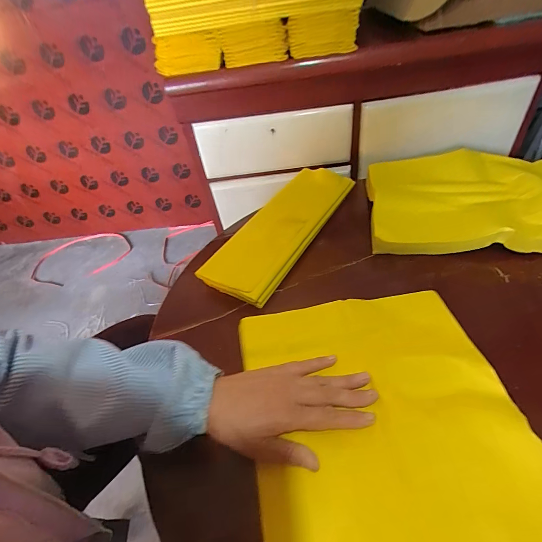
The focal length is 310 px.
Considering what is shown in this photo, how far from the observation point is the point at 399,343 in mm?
375

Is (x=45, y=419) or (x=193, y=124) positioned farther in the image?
(x=193, y=124)

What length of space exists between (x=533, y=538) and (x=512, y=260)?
351 mm

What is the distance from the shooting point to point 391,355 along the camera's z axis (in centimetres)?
36.7

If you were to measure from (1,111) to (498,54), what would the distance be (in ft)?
4.812

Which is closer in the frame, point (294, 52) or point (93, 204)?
point (294, 52)

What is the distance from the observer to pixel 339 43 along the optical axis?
0.556 m

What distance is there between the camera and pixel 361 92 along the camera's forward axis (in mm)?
613

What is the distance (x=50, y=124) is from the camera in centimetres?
115.9

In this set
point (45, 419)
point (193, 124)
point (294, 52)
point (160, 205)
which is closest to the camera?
point (45, 419)

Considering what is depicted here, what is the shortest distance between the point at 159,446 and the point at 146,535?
0.582 metres

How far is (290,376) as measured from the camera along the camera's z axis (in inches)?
13.87

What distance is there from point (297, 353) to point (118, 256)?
1.280 metres

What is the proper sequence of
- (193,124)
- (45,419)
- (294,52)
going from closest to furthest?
(45,419) → (294,52) → (193,124)

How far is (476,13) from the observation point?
0.553 metres

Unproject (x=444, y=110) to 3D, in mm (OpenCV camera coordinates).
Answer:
(348, -323, 631)

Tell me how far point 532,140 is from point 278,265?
927 millimetres

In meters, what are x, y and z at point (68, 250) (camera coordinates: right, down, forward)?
(-0.963, -0.096, 1.493)

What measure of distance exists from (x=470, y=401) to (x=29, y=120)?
59.59 inches

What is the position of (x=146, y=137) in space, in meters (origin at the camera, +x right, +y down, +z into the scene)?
(-0.490, -0.523, 1.234)

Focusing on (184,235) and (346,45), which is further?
(184,235)

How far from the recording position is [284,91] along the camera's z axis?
614mm

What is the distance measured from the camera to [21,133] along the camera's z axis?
117.1 centimetres
